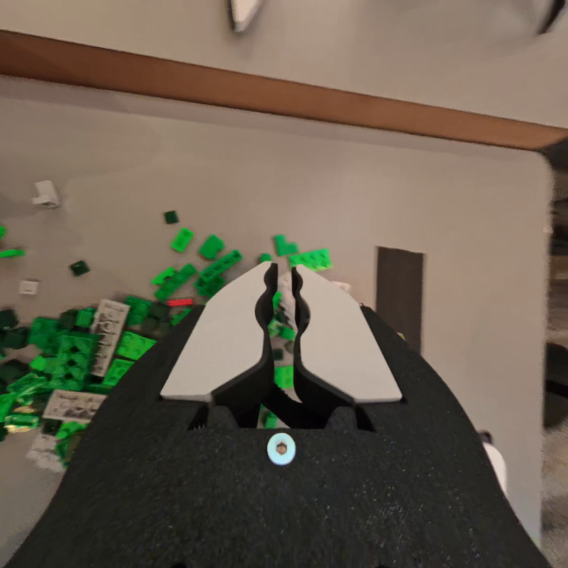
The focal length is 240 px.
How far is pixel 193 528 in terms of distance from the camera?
0.040 m

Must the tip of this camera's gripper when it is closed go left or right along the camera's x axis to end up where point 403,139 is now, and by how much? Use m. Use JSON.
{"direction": "right", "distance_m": 0.102}

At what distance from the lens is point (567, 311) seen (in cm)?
115.0

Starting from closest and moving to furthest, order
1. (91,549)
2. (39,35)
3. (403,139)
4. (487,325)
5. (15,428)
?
(91,549)
(39,35)
(15,428)
(403,139)
(487,325)

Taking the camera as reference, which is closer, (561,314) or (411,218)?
(411,218)

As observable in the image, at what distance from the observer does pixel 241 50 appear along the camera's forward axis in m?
0.145

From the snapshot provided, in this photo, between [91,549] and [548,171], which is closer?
[91,549]

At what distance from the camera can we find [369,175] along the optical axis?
19.7cm

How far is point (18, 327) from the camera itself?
0.478 ft

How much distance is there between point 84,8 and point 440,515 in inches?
9.72

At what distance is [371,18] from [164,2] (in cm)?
13.2

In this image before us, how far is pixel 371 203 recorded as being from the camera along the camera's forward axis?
0.198m

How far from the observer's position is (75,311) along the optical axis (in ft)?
0.503

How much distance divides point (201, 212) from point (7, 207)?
4.52 inches

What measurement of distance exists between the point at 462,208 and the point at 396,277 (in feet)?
0.299

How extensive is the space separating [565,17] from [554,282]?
1430 mm

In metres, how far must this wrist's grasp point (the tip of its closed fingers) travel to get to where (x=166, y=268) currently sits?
0.086

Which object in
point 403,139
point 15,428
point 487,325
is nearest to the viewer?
point 15,428

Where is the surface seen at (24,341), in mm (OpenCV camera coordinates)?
(-160, 35, 147)

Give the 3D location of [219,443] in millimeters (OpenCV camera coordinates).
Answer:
(-14, 33, 50)

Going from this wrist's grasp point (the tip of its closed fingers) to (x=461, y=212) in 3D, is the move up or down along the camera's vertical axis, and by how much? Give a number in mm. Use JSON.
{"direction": "up", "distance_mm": 55}

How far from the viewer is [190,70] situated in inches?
5.67

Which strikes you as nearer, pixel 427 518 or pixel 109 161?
pixel 427 518

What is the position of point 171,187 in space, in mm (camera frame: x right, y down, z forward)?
(-79, -68, 167)

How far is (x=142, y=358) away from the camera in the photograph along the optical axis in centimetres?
7.3

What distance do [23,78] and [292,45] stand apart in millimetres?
169

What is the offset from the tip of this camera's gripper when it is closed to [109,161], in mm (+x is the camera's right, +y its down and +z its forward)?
(-116, -72, 15)
